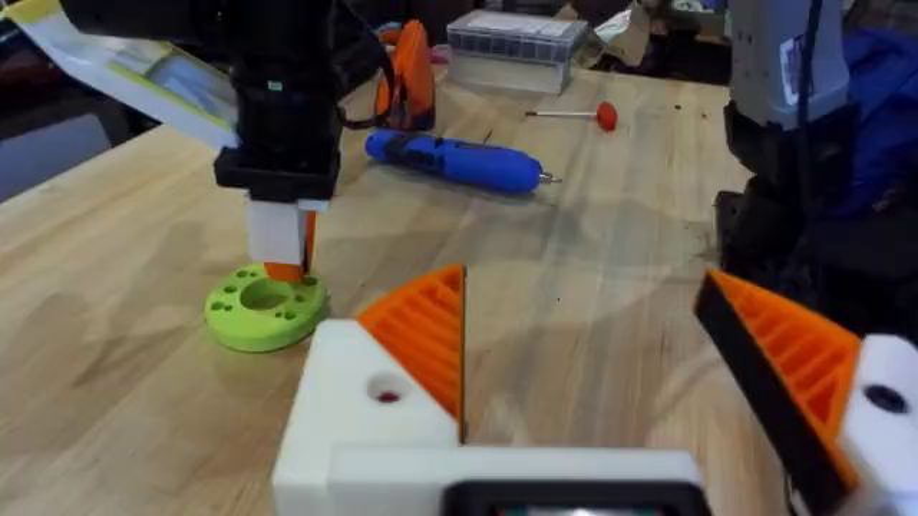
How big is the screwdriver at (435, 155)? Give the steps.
True span ~ 22.6 cm
Edges: (366, 142), (560, 181)
Span in the image = sqrt((560 - 366)**2 + (181 - 142)**2) = 198 px
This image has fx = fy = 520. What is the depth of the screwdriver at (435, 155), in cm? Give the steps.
Depth = focal length * true span / span in the image = 520 * 22.6 / 198 = 59.4 cm
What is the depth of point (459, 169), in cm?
56.0
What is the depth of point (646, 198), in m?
0.57
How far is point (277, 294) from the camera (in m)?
0.42
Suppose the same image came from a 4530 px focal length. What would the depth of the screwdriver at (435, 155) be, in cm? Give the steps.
Depth = focal length * true span / span in the image = 4530 * 22.6 / 198 = 517.1 cm
